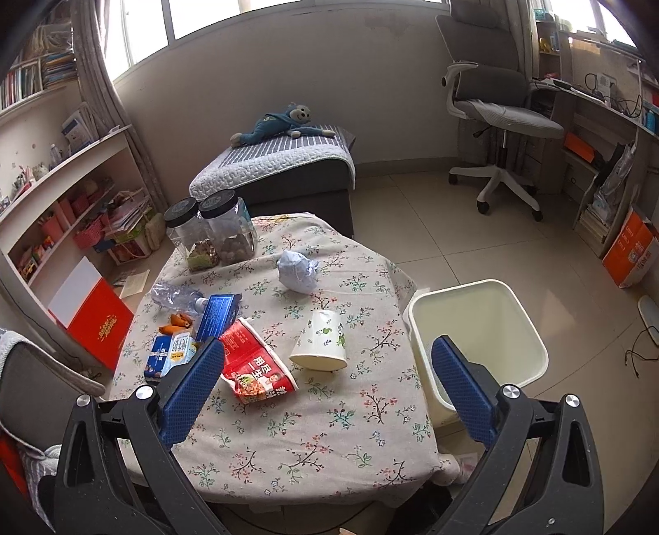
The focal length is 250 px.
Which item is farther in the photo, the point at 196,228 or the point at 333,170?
the point at 333,170

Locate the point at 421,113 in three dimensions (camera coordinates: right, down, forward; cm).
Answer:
(51.3, -87.3, 116.3)

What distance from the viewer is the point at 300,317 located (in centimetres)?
44.5

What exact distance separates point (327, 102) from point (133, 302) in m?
1.39

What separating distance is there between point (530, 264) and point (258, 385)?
1004 mm

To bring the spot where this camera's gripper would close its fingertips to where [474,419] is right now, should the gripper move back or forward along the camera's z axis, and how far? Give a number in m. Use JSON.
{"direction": "back", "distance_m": 0.061}

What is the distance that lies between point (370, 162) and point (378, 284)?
111.9 centimetres

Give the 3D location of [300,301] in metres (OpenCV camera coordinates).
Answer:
(-0.055, 0.061, 0.472)

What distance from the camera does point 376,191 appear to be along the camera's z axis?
4.196ft

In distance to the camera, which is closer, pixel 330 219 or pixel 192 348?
pixel 192 348

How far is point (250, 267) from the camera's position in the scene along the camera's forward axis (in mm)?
552

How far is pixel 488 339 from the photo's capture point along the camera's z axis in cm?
46.5

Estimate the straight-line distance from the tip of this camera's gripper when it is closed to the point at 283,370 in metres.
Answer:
0.24

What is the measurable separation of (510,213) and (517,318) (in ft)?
2.96

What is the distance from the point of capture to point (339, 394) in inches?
13.07

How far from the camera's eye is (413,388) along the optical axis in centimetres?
31.9

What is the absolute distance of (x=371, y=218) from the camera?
1105mm

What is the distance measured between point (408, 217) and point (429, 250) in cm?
23.4

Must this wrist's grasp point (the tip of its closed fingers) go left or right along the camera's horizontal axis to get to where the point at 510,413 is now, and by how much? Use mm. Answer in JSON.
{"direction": "right", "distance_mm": 55}

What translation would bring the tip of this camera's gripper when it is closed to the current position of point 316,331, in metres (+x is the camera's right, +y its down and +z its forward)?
(-0.021, 0.053, 0.230)

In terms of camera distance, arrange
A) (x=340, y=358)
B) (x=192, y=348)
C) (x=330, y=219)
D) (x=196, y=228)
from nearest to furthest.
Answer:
(x=340, y=358) → (x=192, y=348) → (x=196, y=228) → (x=330, y=219)

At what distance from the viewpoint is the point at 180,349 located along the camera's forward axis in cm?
36.7

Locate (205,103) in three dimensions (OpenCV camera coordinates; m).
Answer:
(-0.664, -0.885, 1.024)

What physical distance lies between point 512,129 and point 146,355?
4.437ft

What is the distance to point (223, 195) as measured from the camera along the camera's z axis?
521 millimetres

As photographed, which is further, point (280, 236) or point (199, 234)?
point (280, 236)

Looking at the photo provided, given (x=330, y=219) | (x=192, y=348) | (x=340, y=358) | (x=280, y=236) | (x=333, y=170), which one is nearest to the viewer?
(x=340, y=358)
